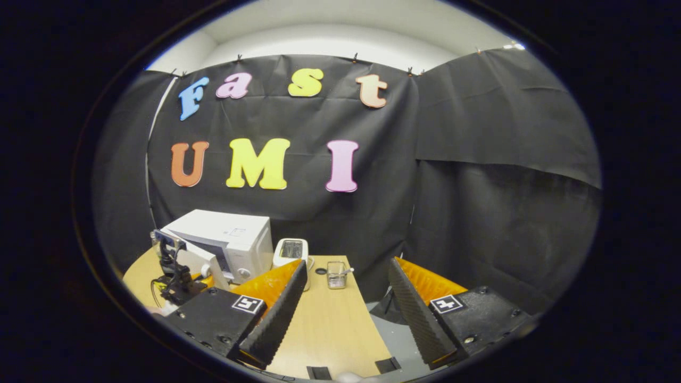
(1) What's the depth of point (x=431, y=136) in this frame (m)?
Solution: 0.823 m
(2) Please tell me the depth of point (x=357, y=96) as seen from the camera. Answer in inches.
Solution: 34.2 in
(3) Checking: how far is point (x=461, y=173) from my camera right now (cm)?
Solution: 62.9 cm
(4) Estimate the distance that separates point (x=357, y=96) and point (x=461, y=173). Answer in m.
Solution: 0.761 m
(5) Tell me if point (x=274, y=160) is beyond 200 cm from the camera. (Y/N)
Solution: N
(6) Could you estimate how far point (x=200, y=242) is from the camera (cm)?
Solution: 41.7 cm
